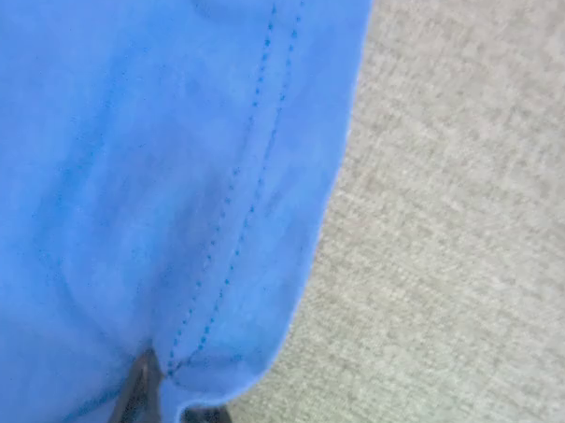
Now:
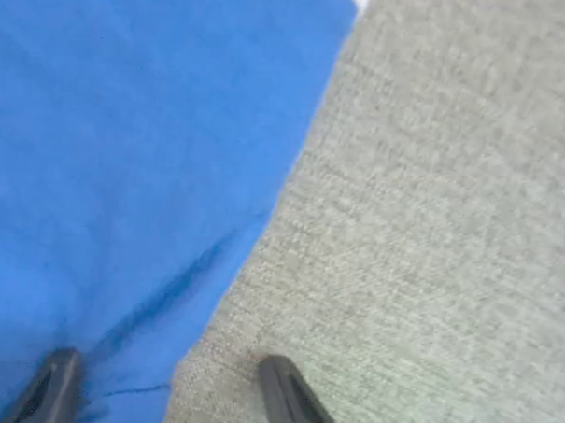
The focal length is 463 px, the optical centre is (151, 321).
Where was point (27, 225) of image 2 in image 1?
out of view
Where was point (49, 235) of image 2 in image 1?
out of view
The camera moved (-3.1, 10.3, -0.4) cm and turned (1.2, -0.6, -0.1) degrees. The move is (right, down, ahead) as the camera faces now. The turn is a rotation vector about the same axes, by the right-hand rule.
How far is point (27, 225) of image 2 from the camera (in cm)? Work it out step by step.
In image 1: out of view, so can't triangulate
Depth ≈ 9.8 cm
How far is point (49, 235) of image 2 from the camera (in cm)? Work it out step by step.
In image 1: out of view, so can't triangulate
Depth ≈ 9.8 cm
